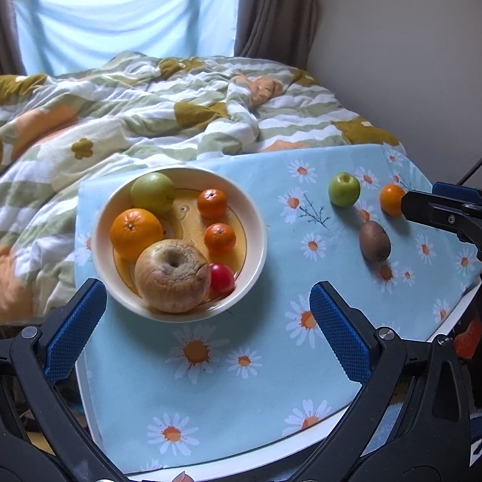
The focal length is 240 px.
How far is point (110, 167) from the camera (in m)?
0.603
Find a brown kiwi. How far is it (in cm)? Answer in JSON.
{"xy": [375, 245], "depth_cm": 27.3}
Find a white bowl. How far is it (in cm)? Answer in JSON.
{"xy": [190, 178], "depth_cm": 32.5}
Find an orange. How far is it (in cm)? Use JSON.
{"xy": [135, 229], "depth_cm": 24.0}
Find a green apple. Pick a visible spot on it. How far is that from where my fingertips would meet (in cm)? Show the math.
Where the fingertips would meet: pixel (208, 274), depth: about 13.1 cm
Green apple: pixel (153, 188), depth: about 27.7 cm
Ahead = object depth - fingertip depth = 27.7 - 13.1 = 14.6 cm
Right of the fingertips: about -6.5 cm
Down from the fingertips: about -6.2 cm
Straight-line distance = sqrt(ahead^2 + right^2 + down^2) = sqrt(14.6^2 + (-6.5)^2 + (-6.2)^2) = 17.1 cm
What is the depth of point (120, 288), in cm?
23.3
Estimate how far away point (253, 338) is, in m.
0.233
